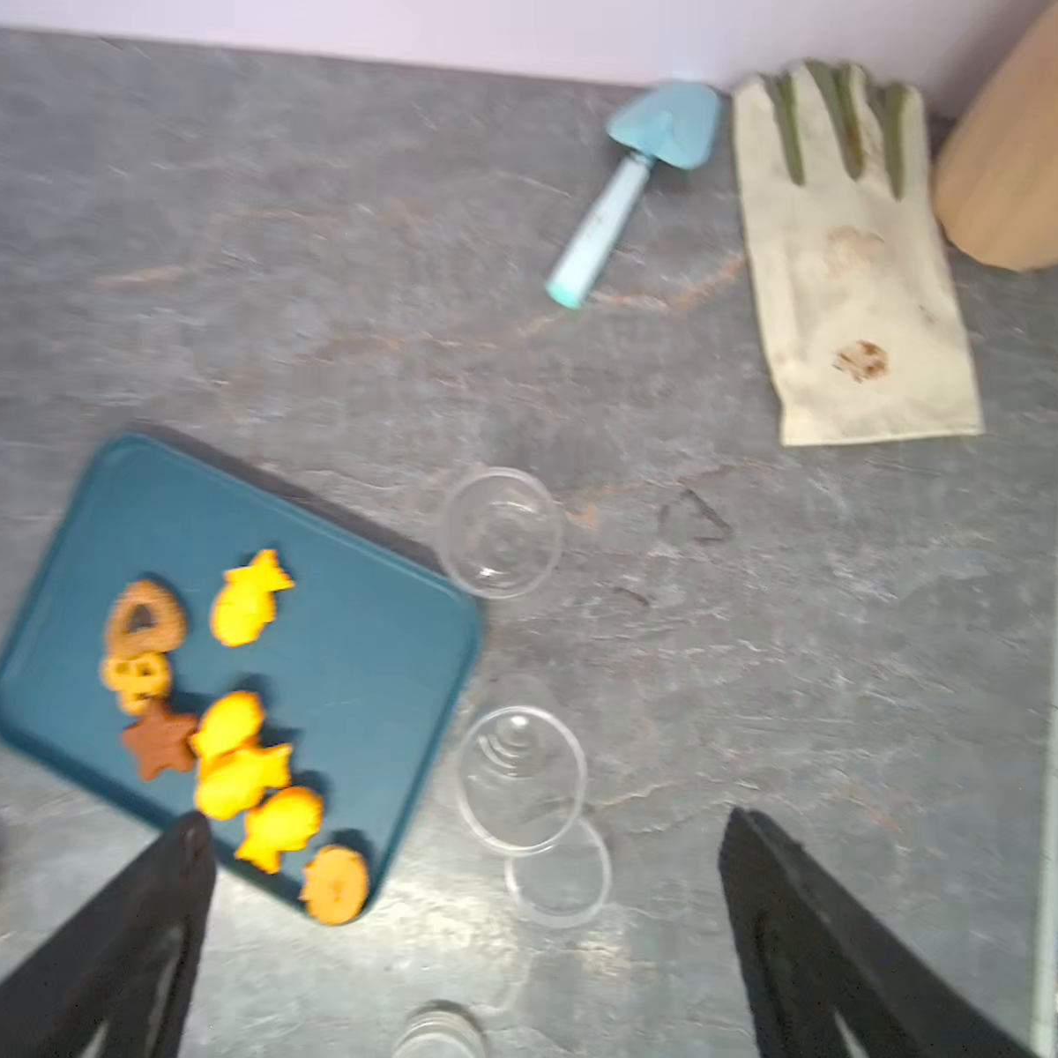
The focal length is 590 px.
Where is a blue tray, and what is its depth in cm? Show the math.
Location: (358, 666)
Edges: (33, 581), (428, 771)
Apparent span = sqrt((428 - 33)^2 + (771 - 581)^2) = 438 px
True span: about 31.7 cm
Distance = focal length * true span / apparent span = 590 * 31.7 / 438 = 42.7 cm
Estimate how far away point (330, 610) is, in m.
0.418
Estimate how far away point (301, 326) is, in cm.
45.0
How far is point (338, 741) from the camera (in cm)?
40.6
